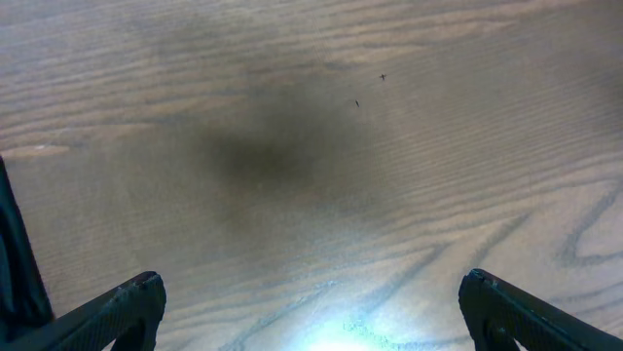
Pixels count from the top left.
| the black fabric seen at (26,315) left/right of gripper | left |
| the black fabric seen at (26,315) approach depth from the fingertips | 0.09m |
